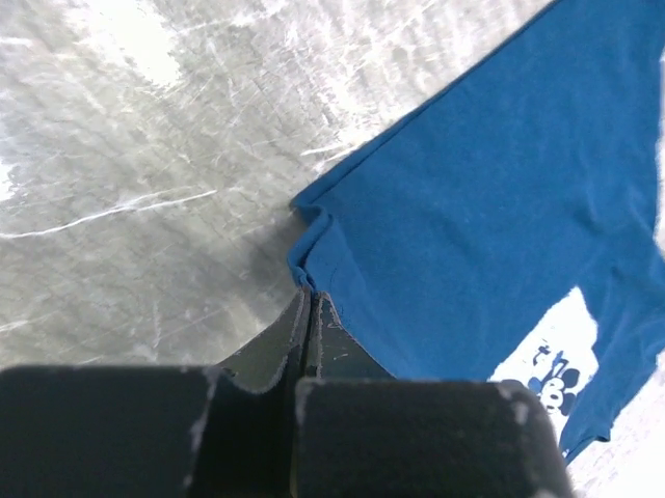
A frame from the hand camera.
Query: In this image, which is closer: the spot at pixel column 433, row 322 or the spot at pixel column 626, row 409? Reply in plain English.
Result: The spot at pixel column 433, row 322, it seems.
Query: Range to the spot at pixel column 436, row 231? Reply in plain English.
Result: 280 mm, roughly.
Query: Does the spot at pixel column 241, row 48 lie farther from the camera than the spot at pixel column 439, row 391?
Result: Yes.
